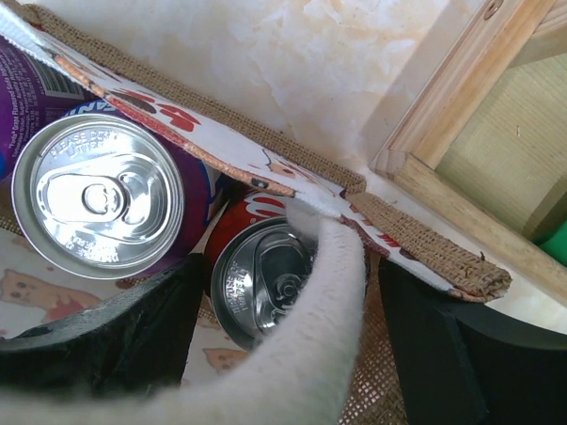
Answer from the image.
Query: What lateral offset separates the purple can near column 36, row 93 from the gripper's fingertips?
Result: 0.093 m to the left
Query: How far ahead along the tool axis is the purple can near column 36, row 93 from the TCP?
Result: 0.036 m
